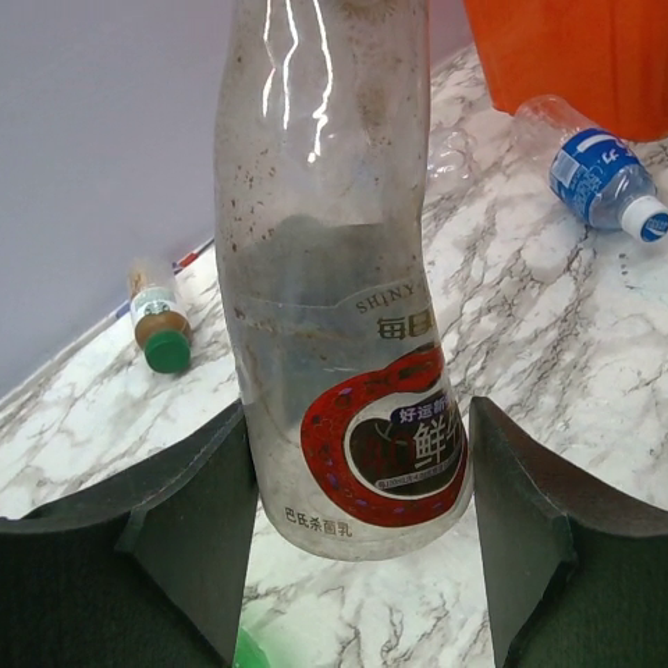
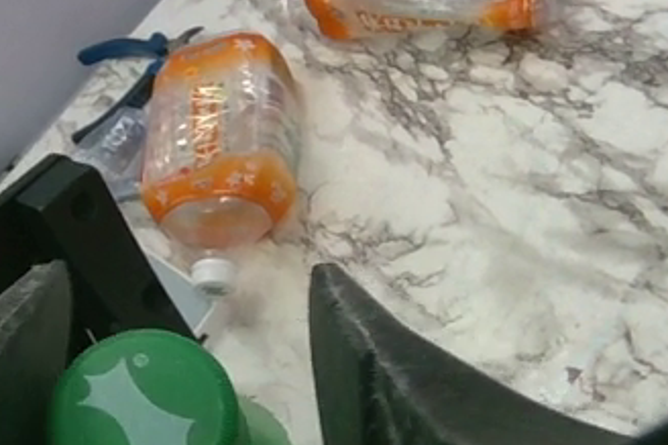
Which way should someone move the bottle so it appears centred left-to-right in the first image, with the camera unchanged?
left
